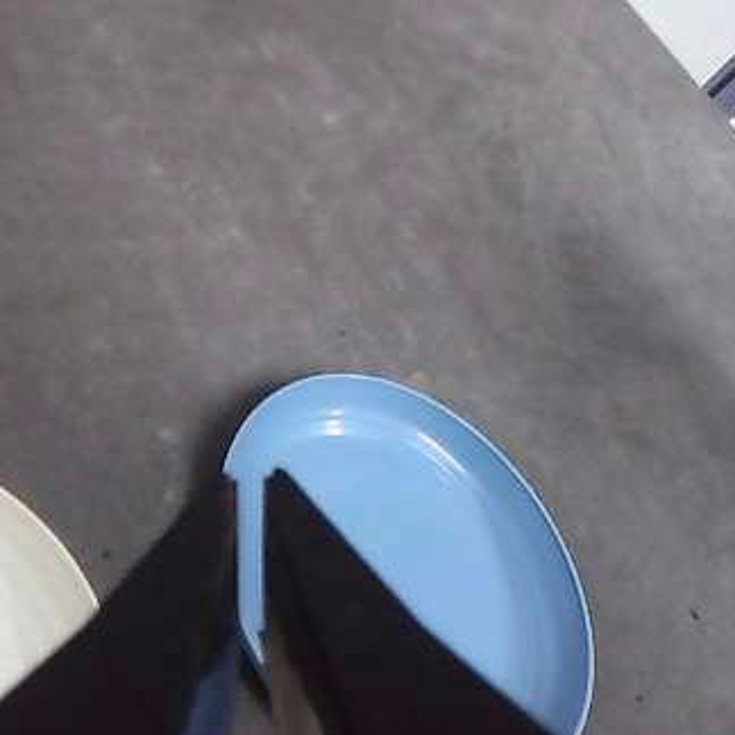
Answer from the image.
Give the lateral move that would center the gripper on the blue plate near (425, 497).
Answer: 3.4 inches right
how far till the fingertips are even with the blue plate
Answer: 13.5 inches
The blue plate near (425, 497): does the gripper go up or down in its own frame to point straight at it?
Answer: down
